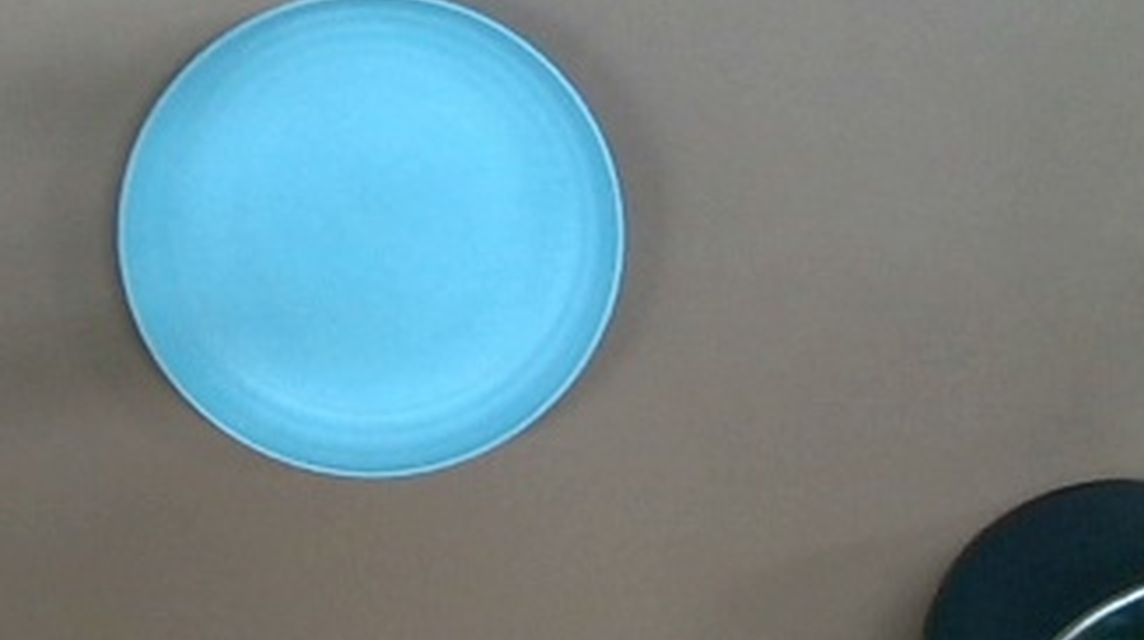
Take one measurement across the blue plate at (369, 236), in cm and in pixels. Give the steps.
Actual span: about 20.3 cm
Opposite edges: (120, 232), (620, 232)
Apparent span = 620 - 120 = 500 px
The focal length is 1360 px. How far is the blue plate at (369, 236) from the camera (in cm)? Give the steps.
Depth = focal length * actual span / apparent span = 1360 * 20.3 / 500 = 55.2 cm
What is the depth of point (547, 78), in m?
0.536
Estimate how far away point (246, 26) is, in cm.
52.6
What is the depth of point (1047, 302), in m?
0.564
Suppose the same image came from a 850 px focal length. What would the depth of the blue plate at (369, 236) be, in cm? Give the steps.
Depth = focal length * actual span / apparent span = 850 * 20.3 / 500 = 34.5 cm
